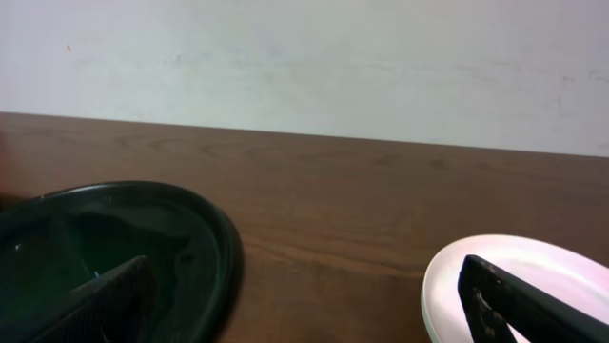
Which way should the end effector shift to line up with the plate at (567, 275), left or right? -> Right
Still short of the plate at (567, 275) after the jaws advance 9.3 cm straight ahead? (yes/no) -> Yes
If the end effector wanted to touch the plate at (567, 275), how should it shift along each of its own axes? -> Right 23.9 cm, down 13.0 cm, forward 14.2 cm
